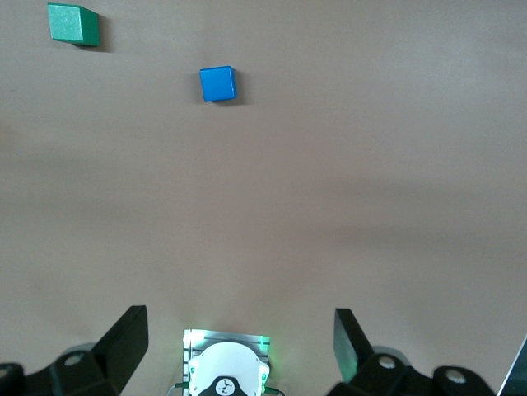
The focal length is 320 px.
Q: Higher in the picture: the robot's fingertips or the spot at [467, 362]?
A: The robot's fingertips are higher in the picture.
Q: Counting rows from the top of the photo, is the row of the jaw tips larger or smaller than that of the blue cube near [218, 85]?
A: The row number is larger for the jaw tips.
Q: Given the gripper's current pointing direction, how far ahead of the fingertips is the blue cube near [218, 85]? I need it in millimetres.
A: Looks like 373 millimeters.
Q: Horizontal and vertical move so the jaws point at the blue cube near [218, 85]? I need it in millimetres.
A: You'd go 61 millimeters left and 201 millimeters up.
